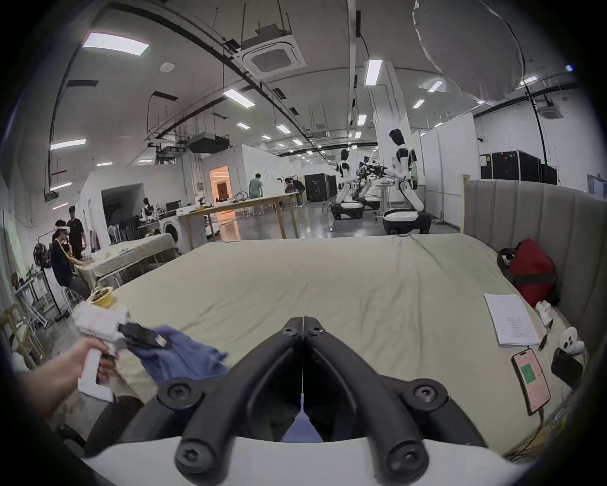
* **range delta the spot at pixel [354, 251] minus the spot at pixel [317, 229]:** -2.58 m.
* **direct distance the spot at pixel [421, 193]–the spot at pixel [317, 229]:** 2.63 m.
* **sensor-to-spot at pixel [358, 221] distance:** 3.61 m.
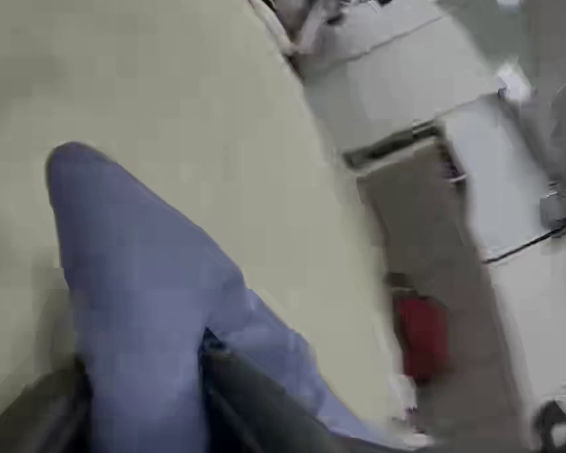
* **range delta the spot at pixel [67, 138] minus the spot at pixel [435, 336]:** -0.82 m.
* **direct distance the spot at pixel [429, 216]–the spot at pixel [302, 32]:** 1.85 m.
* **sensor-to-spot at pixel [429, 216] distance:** 1.29 m.
